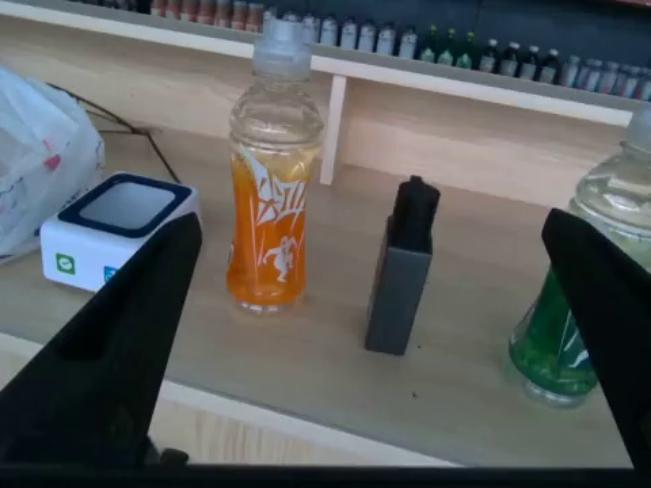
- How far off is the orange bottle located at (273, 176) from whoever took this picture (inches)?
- approximately 12.6 inches
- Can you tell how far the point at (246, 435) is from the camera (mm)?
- approximately 291 millimeters
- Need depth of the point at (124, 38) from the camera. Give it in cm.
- approximately 73.1 centimeters
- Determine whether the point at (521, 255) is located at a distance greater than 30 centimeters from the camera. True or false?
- true
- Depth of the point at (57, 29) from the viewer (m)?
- approximately 0.757 meters
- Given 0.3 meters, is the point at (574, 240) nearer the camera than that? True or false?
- true
